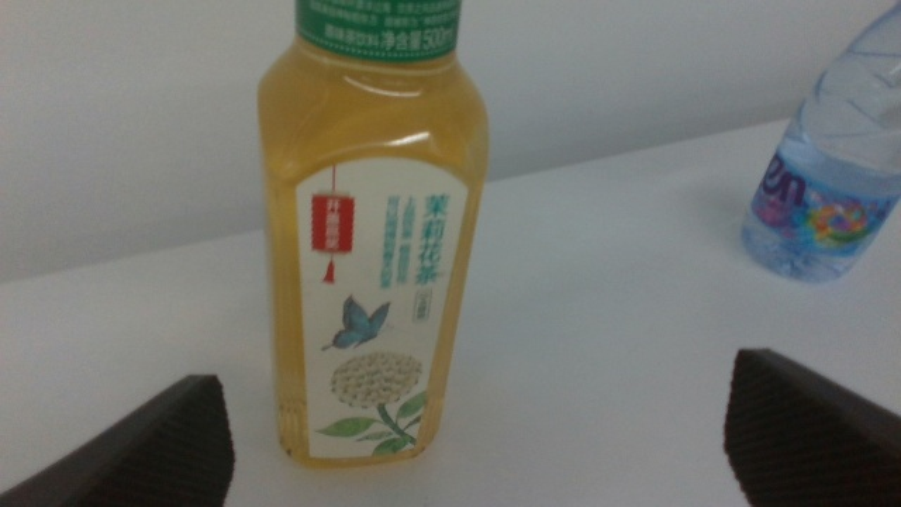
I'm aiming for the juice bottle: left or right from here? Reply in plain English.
The juice bottle? left.
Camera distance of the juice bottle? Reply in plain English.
Its depth is about 17.4cm.
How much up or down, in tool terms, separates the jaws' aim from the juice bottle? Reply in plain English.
You need 0.3cm up.
